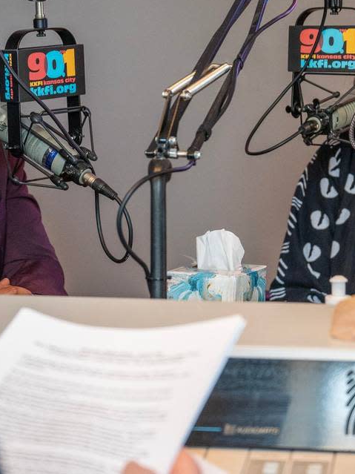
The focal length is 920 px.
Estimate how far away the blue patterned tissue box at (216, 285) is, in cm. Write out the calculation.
Edges: (166, 283), (266, 283)
Real size ≈ 16.8 cm
Size in pixels = 266 − 166 = 100 px
Distance = focal length × real size ÷ size in pixels = 920 × 16.8 ÷ 100 = 154.6 cm
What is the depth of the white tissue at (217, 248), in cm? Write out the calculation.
Edges: (195, 250), (244, 250)
Real size ≈ 8.4 cm
Size in pixels = 244 − 195 = 49 px
Distance = focal length × real size ÷ size in pixels = 920 × 8.4 ÷ 49 = 157.7 cm
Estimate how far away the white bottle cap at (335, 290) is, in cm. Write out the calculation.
Edges: (341, 275), (333, 305)
Real size ≈ 3.5 cm
Size in pixels = √((341 − 333)² + (305 − 275)²) = 31 px
Distance = focal length × real size ÷ size in pixels = 920 × 3.5 ÷ 31 = 103.9 cm
